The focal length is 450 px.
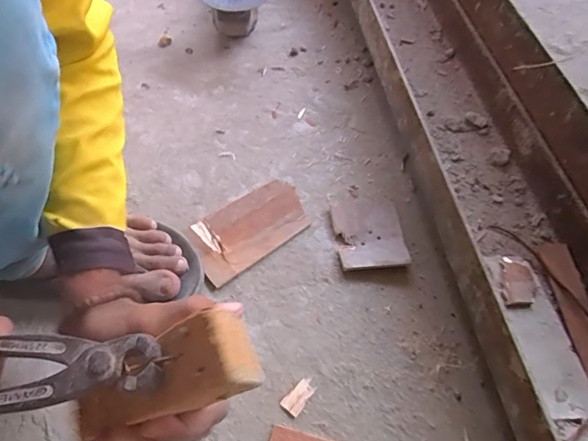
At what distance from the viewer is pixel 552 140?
1.649 ft

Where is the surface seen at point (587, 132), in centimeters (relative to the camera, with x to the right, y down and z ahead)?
(27.6, -8.3, 46.4)

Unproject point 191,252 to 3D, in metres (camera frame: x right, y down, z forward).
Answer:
(-0.113, 0.035, 0.486)

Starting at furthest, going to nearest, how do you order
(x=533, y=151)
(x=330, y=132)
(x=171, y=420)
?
1. (x=330, y=132)
2. (x=533, y=151)
3. (x=171, y=420)

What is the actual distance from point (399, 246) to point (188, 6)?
22.57 inches

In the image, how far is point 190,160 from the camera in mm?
584

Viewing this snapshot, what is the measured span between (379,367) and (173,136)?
0.393 metres

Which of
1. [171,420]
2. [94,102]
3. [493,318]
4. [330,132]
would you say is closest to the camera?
[171,420]

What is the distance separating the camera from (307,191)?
22.35 inches

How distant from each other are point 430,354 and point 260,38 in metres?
0.549

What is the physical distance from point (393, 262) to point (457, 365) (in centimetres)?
11.8

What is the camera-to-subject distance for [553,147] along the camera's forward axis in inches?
19.75

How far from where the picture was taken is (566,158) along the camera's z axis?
0.488 meters

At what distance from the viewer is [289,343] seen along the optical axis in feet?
1.485

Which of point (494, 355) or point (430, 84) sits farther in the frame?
point (430, 84)

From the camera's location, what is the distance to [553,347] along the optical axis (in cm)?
41.1

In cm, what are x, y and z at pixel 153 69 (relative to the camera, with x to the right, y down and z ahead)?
(-21.9, -23.4, 68.1)

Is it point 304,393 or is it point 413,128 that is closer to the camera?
point 304,393

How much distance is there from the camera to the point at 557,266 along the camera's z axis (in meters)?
0.471

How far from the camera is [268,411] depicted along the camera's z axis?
0.419 meters

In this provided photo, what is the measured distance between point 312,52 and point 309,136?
0.183 meters

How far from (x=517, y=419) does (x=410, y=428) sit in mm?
87

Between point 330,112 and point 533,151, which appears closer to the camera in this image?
point 533,151
